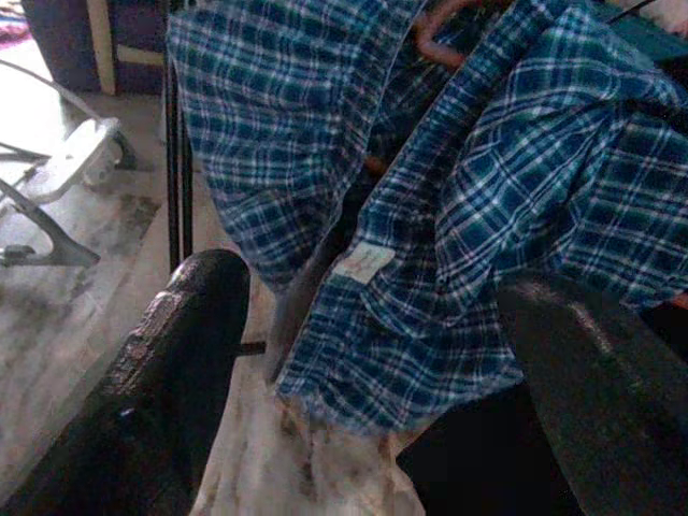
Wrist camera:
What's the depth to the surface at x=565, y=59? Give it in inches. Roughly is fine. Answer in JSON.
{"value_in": 7}

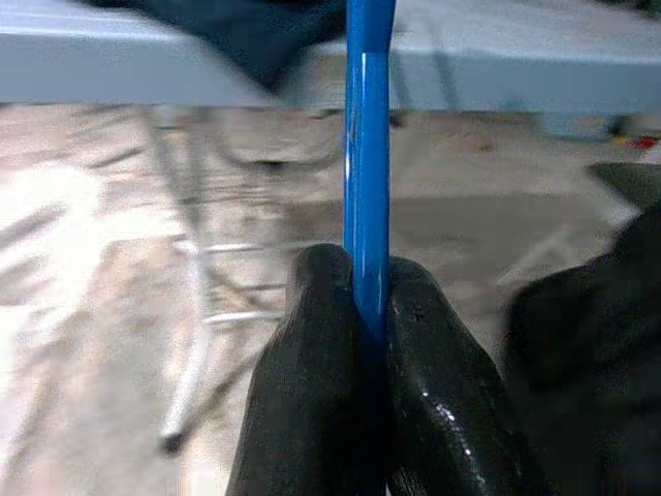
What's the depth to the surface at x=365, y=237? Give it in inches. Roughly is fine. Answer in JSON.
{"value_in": 3}

